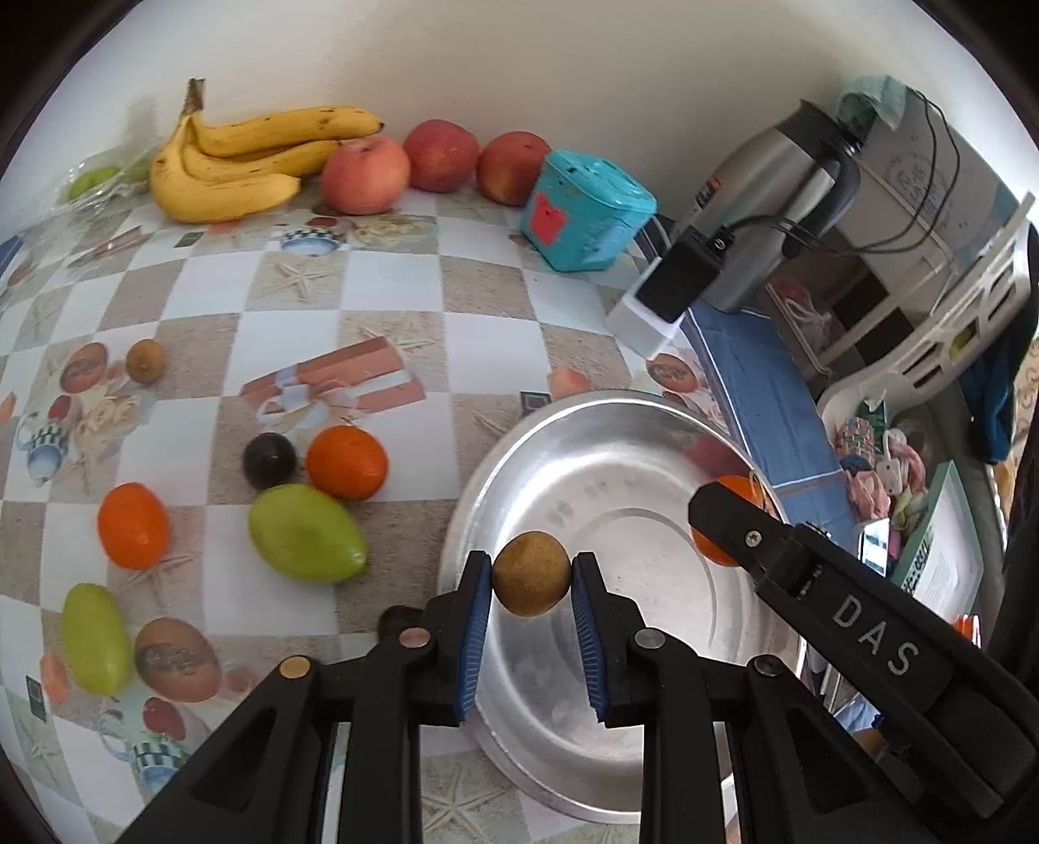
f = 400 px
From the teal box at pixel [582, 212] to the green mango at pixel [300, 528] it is 27.0 cm.
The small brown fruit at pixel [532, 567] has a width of 2.6 cm.
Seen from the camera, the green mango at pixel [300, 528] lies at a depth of 13.2 cm.
